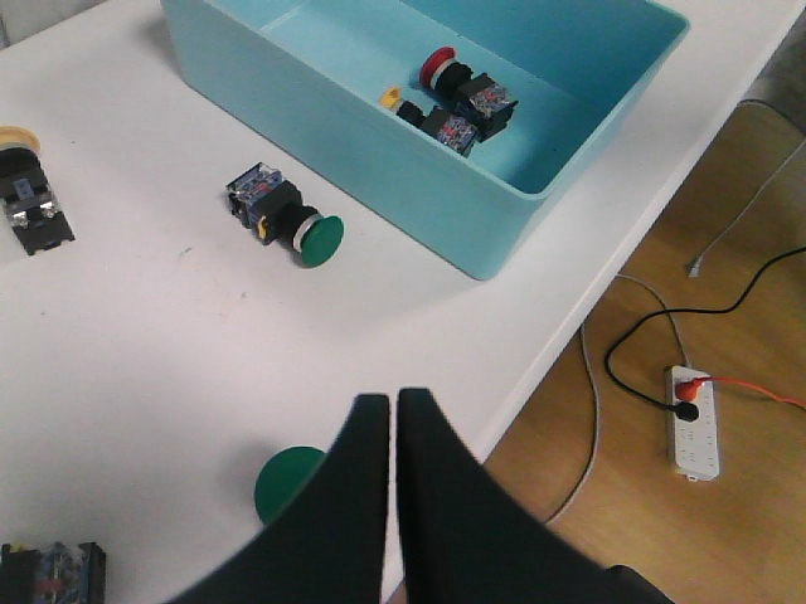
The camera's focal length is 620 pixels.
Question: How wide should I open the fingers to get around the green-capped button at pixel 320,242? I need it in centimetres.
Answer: I'd put it at 3.6 centimetres.

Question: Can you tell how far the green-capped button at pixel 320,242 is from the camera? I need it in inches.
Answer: I'd estimate 15.7 inches.

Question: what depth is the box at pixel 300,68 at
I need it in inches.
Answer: Approximately 15.0 inches.

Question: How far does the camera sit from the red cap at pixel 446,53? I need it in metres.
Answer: 0.498 metres or so.

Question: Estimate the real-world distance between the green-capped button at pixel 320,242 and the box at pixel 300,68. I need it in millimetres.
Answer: Best guess: 108 millimetres.

